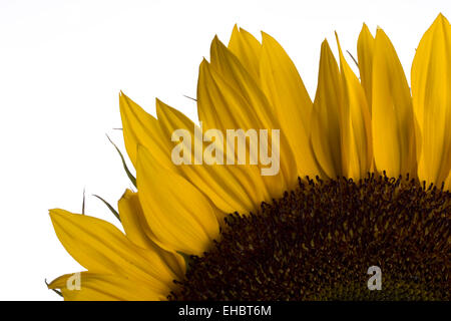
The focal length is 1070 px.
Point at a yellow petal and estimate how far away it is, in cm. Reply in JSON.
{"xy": [242, 108], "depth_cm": 40.8}
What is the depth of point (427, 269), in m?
0.37
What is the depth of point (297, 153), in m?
0.42
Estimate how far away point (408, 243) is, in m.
0.38
